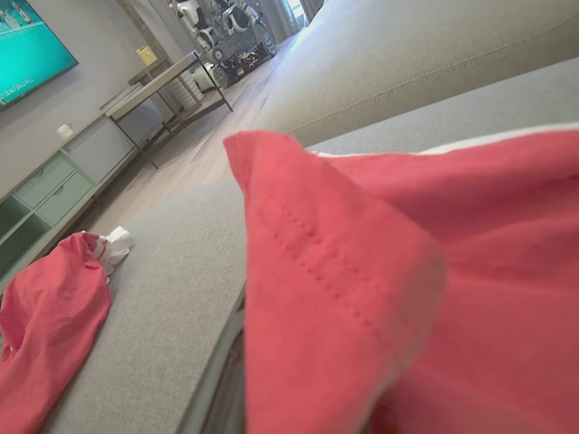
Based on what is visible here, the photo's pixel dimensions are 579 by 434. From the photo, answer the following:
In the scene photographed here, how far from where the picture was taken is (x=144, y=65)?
10.085ft

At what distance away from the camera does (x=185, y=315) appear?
0.742ft

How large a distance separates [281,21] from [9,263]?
10.752 ft

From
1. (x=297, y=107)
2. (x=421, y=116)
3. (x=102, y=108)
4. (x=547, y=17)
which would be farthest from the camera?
(x=102, y=108)

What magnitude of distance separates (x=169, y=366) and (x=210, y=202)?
0.21m

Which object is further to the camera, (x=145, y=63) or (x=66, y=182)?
(x=145, y=63)

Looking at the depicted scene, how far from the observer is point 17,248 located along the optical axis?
1.68 metres

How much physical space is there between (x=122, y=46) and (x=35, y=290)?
11.376ft

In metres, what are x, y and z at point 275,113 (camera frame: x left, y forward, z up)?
(0.026, 0.578, 0.196)

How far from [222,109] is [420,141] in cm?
245.9

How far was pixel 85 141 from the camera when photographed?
82.35 inches

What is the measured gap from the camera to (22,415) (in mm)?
213

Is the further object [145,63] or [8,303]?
[145,63]

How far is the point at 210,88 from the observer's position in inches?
133.49

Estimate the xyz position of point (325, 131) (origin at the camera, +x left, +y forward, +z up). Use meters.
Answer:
(-0.059, 0.507, 0.140)

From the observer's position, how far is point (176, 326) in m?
0.22

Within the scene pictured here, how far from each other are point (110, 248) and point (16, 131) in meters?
2.41

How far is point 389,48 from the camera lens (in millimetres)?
496

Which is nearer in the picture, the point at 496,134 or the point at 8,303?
the point at 496,134

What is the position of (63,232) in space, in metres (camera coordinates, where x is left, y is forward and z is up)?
(1.598, 1.994, -0.109)

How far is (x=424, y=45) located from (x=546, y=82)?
26.5 cm

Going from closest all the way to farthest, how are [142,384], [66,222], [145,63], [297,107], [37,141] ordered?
[142,384]
[297,107]
[66,222]
[37,141]
[145,63]

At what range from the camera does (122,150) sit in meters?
2.34
